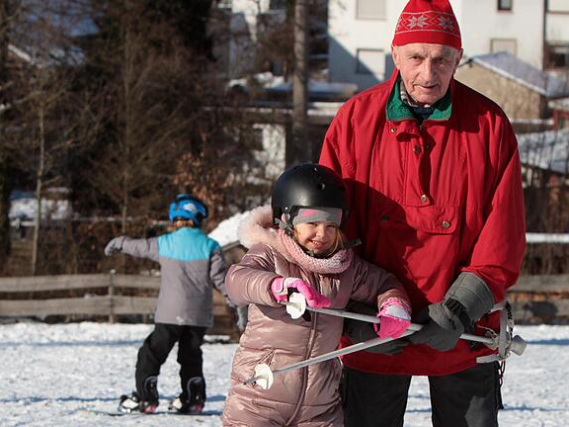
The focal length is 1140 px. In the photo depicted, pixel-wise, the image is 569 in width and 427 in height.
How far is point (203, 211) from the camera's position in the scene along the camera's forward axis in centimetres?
844

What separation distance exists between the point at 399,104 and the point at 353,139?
0.20 meters

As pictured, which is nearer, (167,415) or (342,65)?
(167,415)

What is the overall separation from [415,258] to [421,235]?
86 mm

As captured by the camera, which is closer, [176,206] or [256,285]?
[256,285]

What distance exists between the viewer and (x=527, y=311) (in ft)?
47.4

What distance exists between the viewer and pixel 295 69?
21612 mm

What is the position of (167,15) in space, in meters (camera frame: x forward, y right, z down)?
(24.16, -2.47, -4.17)

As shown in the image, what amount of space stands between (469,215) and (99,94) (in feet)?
63.2

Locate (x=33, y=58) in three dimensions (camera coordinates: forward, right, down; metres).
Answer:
(23.04, -5.03, -3.10)

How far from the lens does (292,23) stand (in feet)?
92.3

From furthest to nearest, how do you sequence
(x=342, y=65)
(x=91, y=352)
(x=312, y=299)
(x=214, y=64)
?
(x=342, y=65) → (x=214, y=64) → (x=91, y=352) → (x=312, y=299)

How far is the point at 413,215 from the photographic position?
3.64 meters

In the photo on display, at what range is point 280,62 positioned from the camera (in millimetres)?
30907

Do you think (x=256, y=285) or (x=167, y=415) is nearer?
(x=256, y=285)

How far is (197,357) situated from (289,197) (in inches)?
171

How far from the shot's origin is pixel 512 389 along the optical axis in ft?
30.4

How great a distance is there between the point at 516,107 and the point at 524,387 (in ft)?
67.0

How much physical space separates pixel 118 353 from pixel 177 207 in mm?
3605

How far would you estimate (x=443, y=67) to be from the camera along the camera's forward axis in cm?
365

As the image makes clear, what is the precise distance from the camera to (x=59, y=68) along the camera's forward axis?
2309 centimetres

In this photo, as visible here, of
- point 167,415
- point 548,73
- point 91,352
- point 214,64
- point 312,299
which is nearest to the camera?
point 312,299

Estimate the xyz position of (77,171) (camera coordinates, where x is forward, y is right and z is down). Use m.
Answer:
(22.30, -4.01, -0.81)
